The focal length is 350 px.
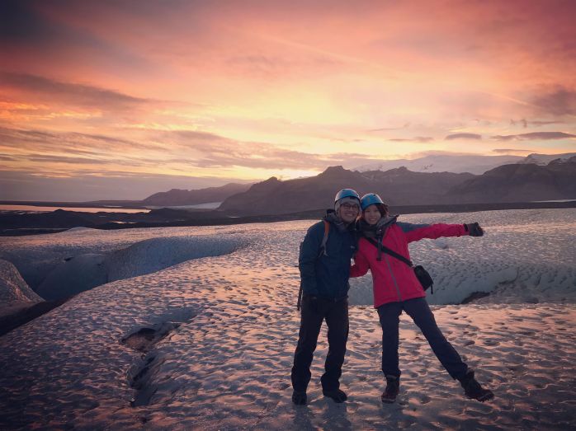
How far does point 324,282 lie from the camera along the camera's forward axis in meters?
4.66

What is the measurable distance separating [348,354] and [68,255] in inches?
990

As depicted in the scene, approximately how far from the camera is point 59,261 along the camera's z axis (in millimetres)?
23188

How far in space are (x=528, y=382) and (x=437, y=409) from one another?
5.43 ft

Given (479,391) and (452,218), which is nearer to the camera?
(479,391)

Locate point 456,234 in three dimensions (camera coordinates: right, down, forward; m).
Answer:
(2.37, 0.27, 4.89)

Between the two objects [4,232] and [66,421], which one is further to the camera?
[4,232]

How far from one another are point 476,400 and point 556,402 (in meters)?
1.01

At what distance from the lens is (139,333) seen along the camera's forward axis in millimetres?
8422

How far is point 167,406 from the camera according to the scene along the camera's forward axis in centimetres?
514

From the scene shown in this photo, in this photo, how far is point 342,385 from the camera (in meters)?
5.42

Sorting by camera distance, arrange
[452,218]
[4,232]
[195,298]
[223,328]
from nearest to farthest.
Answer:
[223,328]
[195,298]
[452,218]
[4,232]

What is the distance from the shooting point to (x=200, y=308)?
9883mm

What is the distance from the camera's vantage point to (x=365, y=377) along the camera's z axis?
5629 millimetres

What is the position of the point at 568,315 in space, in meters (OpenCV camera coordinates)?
(6.49, 2.31, 8.03)

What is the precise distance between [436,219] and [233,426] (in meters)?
38.3

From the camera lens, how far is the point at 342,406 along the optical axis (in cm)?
482

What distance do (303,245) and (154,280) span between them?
34.5ft

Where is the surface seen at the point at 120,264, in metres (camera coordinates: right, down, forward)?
(-10.50, 3.05, 21.75)

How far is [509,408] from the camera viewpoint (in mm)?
4535

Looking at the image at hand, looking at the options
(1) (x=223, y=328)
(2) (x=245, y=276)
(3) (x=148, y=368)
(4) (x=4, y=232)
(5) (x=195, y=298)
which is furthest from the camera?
(4) (x=4, y=232)

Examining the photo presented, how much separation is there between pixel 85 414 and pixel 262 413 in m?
2.64
